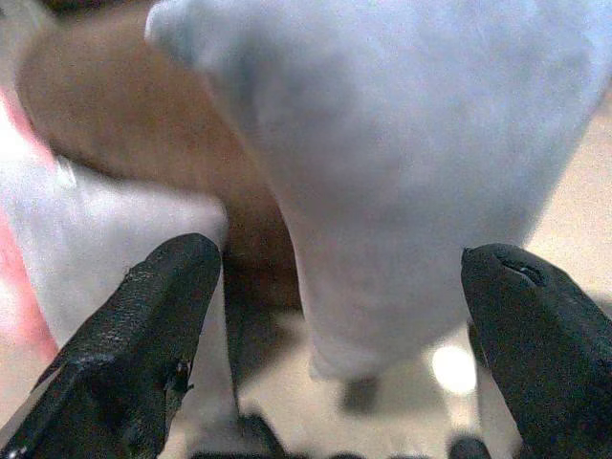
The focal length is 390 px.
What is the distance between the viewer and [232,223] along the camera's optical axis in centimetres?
44.8

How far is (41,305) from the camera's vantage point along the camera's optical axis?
0.405m

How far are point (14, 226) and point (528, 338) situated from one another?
0.438m

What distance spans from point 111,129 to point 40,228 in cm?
12.6

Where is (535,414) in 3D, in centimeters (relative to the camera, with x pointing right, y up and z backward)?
(4.2, -3.5, -7.3)

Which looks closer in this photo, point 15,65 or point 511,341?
point 511,341

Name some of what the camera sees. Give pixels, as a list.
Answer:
- pillow (403, 172)

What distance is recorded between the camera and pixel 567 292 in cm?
7.2

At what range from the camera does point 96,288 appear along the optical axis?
37.7cm

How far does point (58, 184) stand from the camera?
1.160ft

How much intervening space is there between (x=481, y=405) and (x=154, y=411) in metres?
0.653

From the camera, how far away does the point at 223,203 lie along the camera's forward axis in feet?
1.400

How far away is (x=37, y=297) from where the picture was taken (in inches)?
15.72

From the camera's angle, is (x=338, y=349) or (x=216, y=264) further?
(x=338, y=349)

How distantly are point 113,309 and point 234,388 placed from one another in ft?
1.980

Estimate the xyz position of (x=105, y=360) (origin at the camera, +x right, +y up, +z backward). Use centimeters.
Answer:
(-3.0, -1.9, -5.7)

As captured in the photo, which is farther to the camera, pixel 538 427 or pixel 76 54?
pixel 76 54

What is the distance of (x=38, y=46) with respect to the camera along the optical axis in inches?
18.90
